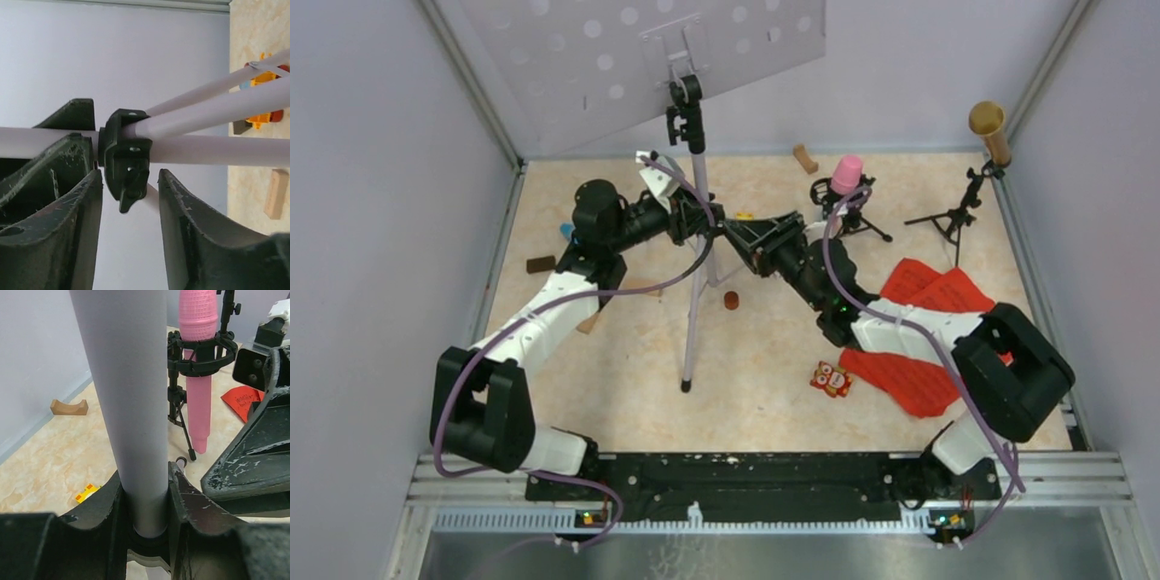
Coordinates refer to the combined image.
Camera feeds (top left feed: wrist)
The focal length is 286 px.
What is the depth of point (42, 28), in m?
0.717
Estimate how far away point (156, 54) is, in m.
0.730
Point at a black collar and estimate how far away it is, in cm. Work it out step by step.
Pixel: (126, 152)
Edges: (122, 213), (127, 110)
Apparent size = √((127 - 122)² + (213 - 110)²) = 103 px
Physical size ≈ 5.7 cm
Depth = focal length × physical size / apparent size = 286 × 5.7 / 103 = 15.8 cm
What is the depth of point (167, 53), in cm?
73.3
